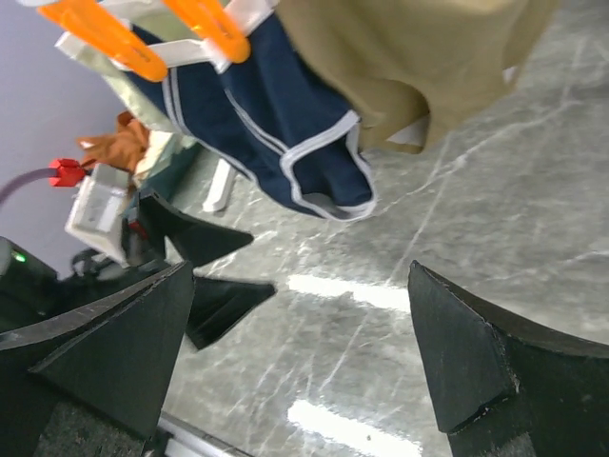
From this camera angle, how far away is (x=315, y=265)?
549 mm

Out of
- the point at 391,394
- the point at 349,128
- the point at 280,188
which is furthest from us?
the point at 391,394

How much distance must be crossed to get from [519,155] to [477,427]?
457 millimetres

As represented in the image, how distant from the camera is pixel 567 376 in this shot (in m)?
0.056

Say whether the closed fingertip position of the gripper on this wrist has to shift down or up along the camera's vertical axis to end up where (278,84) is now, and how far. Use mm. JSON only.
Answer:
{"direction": "up", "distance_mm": 100}

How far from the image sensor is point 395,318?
46.8 centimetres

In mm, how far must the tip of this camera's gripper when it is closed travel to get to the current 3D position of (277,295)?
424

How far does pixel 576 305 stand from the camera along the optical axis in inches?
15.13

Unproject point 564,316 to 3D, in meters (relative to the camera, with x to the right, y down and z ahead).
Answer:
(0.264, 0.094, 0.386)

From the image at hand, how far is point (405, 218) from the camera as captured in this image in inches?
19.96

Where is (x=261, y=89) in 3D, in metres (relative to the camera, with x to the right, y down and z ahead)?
(-0.030, -0.081, 0.222)

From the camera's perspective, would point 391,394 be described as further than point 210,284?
Yes

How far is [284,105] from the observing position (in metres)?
0.225

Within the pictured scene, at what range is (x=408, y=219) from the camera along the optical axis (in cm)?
50.4

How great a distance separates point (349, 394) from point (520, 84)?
46.2 cm

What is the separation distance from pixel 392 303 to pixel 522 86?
0.335 m

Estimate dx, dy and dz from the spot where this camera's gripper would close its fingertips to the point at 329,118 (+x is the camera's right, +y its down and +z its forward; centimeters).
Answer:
(1.7, -8.5, 8.1)

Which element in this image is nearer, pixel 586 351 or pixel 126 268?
pixel 586 351

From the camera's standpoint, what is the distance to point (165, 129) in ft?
1.145

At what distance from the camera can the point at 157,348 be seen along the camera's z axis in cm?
11.6

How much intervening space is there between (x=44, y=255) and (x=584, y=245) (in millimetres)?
916

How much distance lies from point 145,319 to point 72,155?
0.847 meters

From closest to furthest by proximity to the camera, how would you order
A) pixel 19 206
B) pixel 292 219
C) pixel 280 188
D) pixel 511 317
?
pixel 511 317 → pixel 280 188 → pixel 292 219 → pixel 19 206

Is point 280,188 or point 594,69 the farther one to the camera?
point 594,69

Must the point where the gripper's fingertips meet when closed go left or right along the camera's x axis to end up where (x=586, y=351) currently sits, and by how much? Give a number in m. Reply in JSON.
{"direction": "right", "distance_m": 0.053}

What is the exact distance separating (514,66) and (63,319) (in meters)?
0.388

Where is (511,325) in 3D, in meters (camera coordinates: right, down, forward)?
(0.046, 0.023, 0.085)
